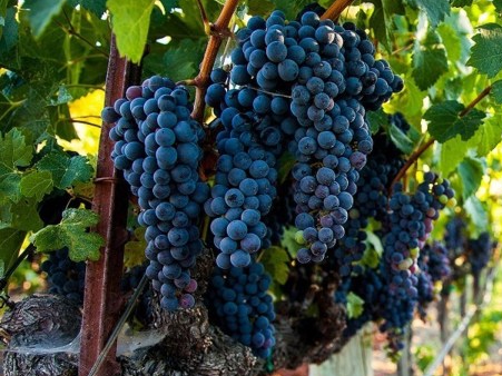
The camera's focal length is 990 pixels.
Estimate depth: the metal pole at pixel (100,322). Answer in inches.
~36.1 in.
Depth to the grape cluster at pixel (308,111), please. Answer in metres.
~0.832 m.
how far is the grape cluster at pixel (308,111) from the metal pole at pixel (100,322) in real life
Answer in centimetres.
~28.0 cm.
